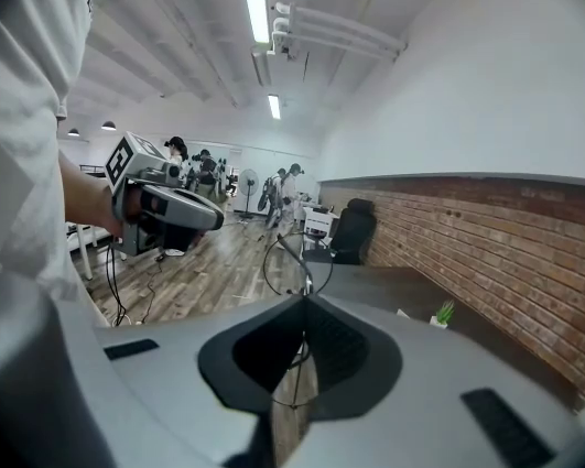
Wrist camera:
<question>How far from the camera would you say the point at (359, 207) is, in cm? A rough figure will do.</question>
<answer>186 cm</answer>
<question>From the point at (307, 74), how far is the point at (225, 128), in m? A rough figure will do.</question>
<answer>3.06 m</answer>
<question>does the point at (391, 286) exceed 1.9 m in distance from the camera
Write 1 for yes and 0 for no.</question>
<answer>0</answer>
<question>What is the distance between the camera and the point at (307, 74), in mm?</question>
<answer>2132 mm</answer>
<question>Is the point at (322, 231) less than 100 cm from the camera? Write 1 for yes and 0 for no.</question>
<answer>0</answer>
